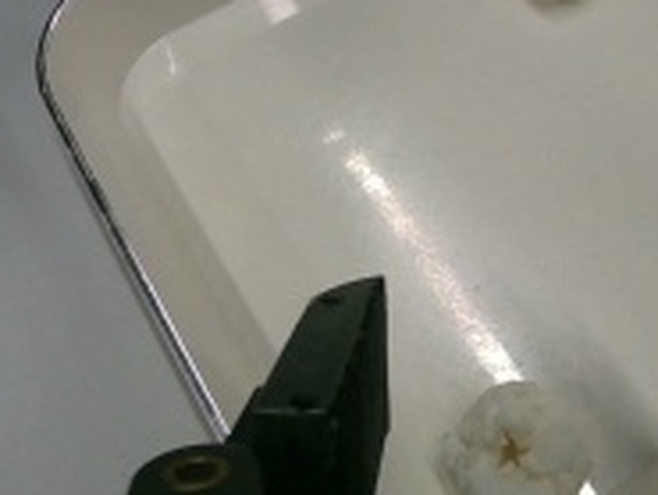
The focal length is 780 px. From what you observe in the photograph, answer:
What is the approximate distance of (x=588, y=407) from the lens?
0.121m

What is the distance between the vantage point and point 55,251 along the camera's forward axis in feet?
0.530

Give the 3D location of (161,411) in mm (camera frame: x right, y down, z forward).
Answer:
(-28, 28, 139)

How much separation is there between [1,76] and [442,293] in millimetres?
115

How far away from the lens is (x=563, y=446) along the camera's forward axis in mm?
109

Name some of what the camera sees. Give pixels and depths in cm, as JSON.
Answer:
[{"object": "tray", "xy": [97, 126], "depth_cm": 16.5}]

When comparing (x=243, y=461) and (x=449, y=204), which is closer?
(x=243, y=461)

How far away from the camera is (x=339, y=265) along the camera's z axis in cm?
14.4

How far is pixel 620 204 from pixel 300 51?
0.077 m

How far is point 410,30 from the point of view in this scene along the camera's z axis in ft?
0.560

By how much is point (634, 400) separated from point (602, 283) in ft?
0.073

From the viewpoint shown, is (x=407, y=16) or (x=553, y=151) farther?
(x=407, y=16)

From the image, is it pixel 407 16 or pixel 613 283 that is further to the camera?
pixel 407 16

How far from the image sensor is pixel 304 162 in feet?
0.519

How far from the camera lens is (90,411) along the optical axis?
142mm

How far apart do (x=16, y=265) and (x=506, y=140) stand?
9.8 centimetres

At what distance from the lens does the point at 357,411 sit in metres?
0.080

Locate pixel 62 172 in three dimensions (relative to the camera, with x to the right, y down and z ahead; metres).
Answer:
(-0.053, -0.015, 0.172)
